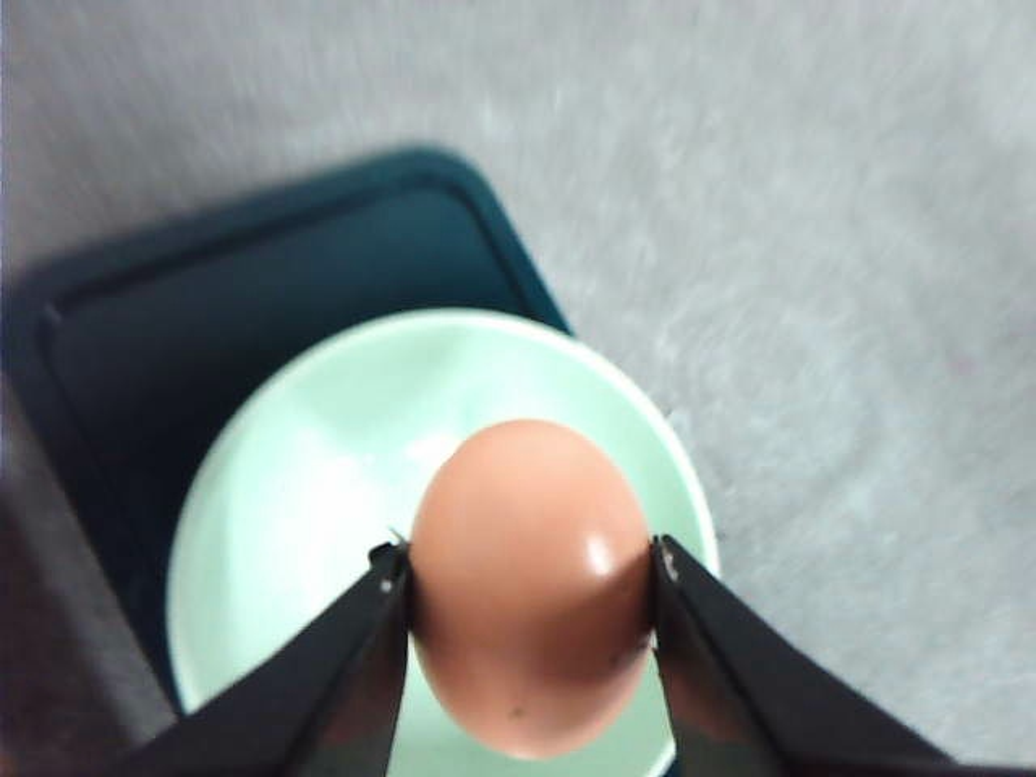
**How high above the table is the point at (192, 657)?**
2.3 inches.

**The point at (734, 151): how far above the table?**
0.0 inches.

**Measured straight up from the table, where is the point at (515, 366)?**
1.9 inches.

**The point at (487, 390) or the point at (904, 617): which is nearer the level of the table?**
The point at (904, 617).

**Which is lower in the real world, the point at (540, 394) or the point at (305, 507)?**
The point at (305, 507).

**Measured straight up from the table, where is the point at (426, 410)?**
1.0 inches.

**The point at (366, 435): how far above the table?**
0.9 inches.

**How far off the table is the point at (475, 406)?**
1.1 inches.

